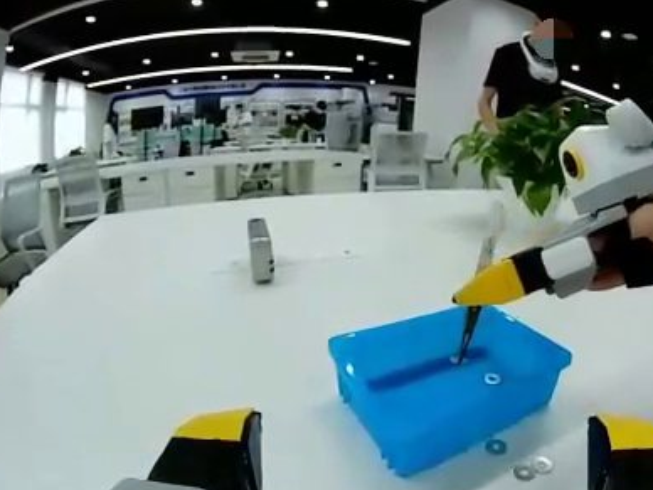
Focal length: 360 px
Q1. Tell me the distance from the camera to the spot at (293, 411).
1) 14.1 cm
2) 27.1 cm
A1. 2)

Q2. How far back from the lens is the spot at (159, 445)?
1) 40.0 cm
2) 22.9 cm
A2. 2)

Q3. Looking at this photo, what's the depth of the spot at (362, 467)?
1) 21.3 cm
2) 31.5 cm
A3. 1)

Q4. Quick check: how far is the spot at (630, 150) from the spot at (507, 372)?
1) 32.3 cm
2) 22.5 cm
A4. 2)

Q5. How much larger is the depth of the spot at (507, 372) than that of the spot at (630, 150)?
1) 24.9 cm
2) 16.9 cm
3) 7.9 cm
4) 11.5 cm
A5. 4)

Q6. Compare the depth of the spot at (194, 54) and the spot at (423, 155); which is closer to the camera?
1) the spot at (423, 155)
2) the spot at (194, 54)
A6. 1)

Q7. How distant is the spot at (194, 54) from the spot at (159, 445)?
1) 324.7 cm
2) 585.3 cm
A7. 2)

